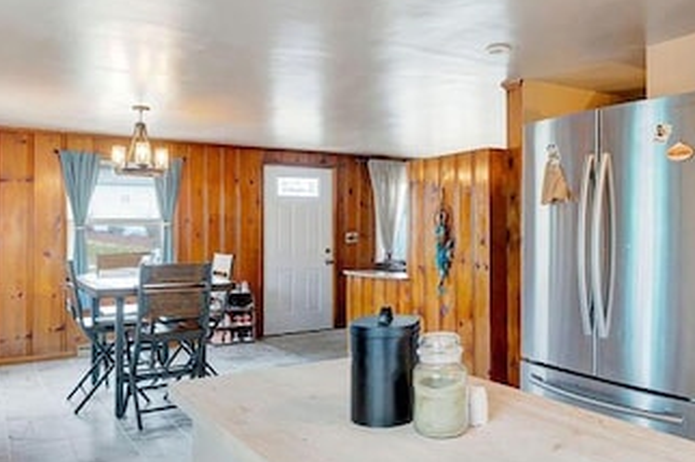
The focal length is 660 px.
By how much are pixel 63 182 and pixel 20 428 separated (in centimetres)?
301

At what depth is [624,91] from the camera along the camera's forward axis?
4236 mm

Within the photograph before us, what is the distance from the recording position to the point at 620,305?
264 cm

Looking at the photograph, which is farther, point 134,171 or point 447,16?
point 134,171

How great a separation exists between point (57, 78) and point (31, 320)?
3.30m

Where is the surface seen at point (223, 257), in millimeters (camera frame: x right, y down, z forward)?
(-1308, 290, 7288)

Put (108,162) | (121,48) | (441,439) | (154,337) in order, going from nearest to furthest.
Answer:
1. (441,439)
2. (121,48)
3. (154,337)
4. (108,162)

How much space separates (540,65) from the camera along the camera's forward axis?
365 centimetres

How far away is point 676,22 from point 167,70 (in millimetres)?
2817

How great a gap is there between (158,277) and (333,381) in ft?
9.98

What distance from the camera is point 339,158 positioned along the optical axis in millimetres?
8549

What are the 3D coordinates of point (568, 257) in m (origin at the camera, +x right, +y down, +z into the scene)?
(1.00, 0.12, 2.91)

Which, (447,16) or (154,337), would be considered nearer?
(447,16)

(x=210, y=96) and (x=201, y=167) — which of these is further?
(x=201, y=167)

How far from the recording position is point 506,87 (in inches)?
161

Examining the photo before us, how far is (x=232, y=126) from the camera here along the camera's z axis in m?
6.26

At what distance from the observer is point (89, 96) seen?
4.93 meters

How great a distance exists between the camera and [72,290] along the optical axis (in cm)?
546

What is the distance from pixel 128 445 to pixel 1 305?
326cm

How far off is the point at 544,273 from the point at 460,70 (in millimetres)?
1398

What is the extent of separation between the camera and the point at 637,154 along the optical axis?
2.58m

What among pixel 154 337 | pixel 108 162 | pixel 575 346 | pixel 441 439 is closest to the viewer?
pixel 441 439

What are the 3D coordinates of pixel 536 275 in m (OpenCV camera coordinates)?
(0.92, 0.21, 3.13)
